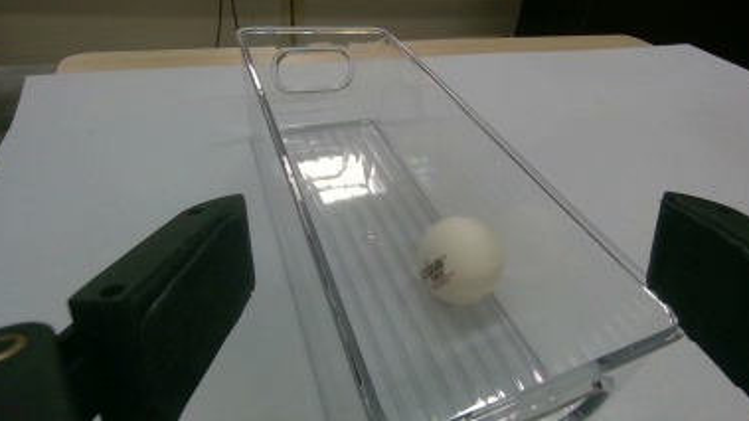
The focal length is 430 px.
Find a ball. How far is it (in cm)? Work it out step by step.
Location: (461, 259)
Edge pixels: (461, 216), (461, 303)
Size in pixels = 303 - 216 = 87 px
Actual size: about 3.9 cm
Depth = focal length * actual size / size in pixels = 430 * 3.9 / 87 = 19.3 cm
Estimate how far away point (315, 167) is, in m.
0.280
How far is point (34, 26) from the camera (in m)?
1.155
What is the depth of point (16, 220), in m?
0.214
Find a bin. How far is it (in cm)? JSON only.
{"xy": [315, 74], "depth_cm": 30.6}
